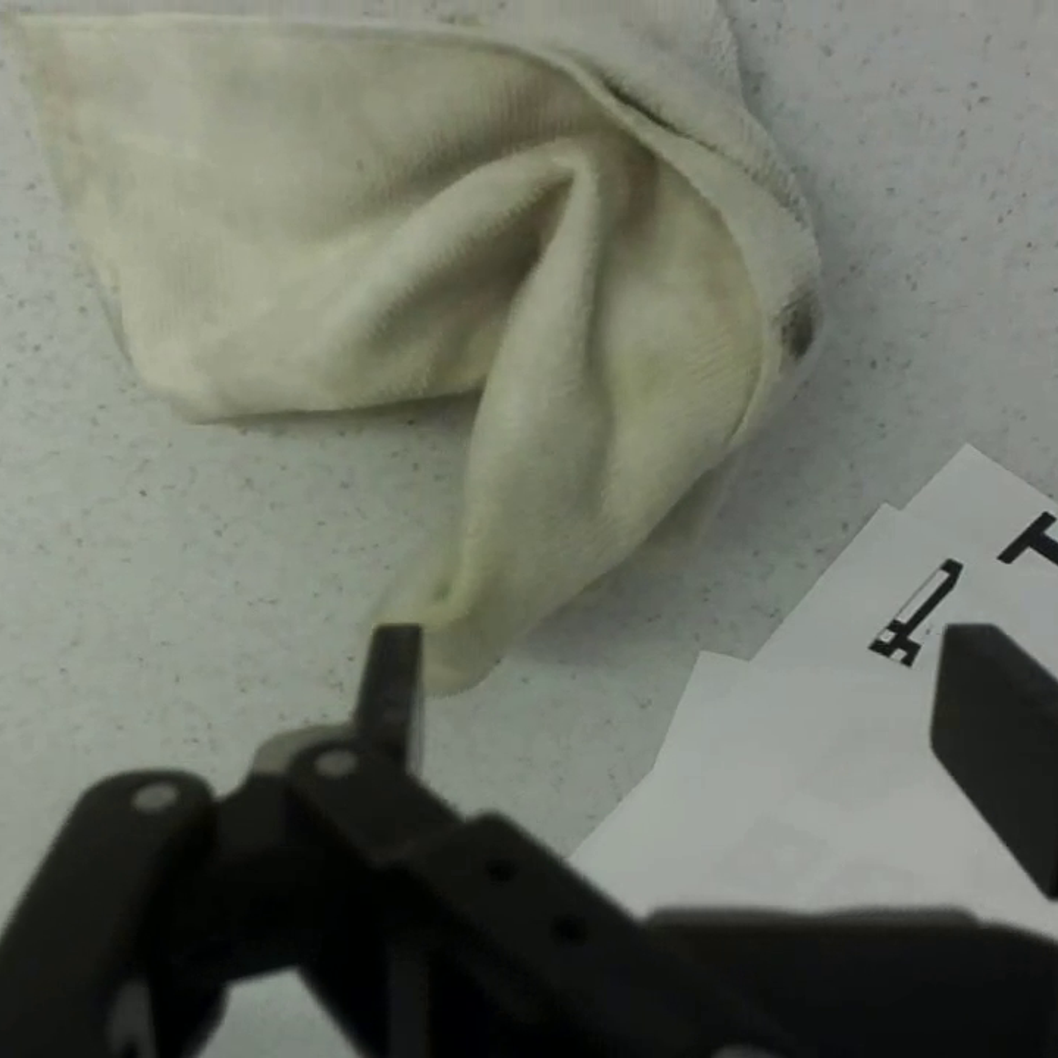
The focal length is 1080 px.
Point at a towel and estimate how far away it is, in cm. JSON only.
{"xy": [410, 207], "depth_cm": 27.2}
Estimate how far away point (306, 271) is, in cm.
27.9
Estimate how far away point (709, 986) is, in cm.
7.7
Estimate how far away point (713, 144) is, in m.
0.24
